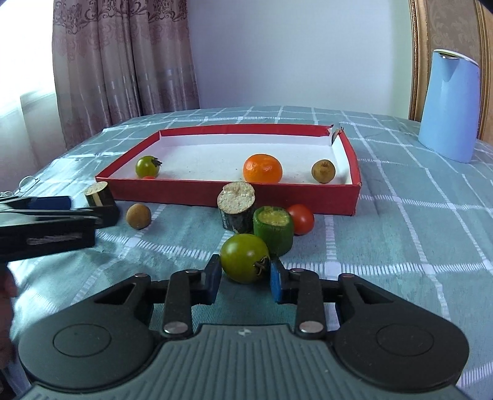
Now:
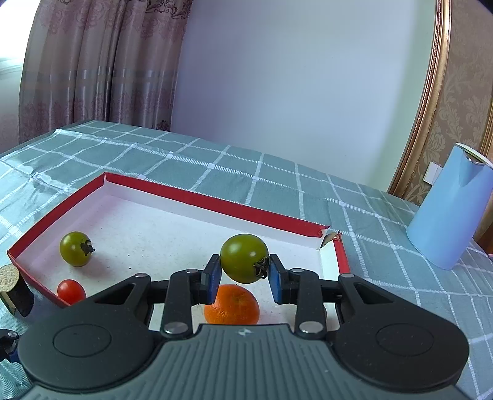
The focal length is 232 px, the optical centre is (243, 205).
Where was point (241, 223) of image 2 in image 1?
[266, 137]
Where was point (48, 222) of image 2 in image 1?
[122, 161]
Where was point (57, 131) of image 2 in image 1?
[104, 130]
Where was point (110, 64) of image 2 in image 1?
[132, 72]
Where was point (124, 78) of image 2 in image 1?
[147, 80]
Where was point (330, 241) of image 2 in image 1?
[337, 135]
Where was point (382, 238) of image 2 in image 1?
[391, 141]
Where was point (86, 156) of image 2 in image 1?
[138, 135]
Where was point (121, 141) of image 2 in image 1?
[163, 121]
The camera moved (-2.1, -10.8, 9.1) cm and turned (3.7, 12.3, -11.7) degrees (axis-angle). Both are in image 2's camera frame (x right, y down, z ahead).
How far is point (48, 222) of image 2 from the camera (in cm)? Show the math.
Match in image 1: (122, 161)
Lens distortion: too large to triangulate
Depth by eye ≈ 18.1 cm
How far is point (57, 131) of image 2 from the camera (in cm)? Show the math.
Match in image 1: (104, 130)
Lens distortion: too large to triangulate
Depth by eye ≈ 45.8 cm
